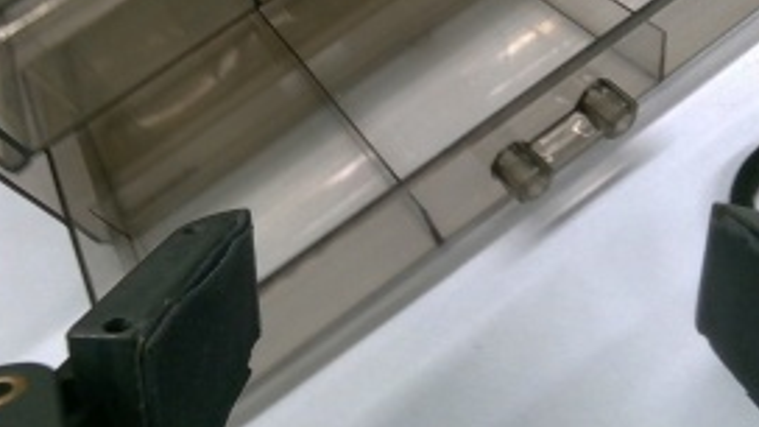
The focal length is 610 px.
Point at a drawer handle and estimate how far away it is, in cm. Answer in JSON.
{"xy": [601, 115], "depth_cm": 13.8}
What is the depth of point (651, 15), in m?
0.134
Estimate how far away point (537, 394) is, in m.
0.128
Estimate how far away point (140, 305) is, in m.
0.065
